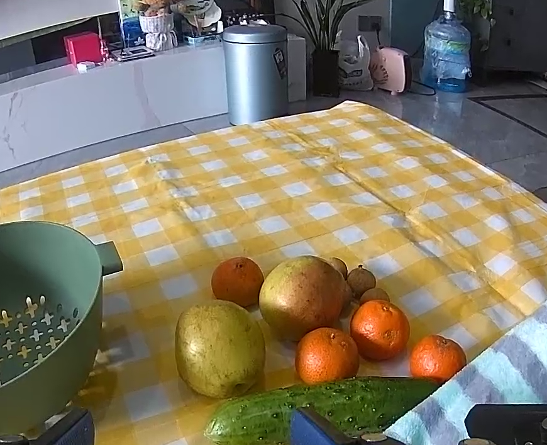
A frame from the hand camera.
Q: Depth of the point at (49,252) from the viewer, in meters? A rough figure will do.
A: 0.37m.
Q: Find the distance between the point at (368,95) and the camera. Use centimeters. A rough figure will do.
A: Approximately 230cm.
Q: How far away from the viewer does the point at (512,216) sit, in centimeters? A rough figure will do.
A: It's about 55cm away.
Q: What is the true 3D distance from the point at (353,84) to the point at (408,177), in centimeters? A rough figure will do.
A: 184cm or so.
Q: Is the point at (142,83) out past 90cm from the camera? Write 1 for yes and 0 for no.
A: 1
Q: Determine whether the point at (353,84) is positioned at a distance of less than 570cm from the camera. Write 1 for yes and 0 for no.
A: 1
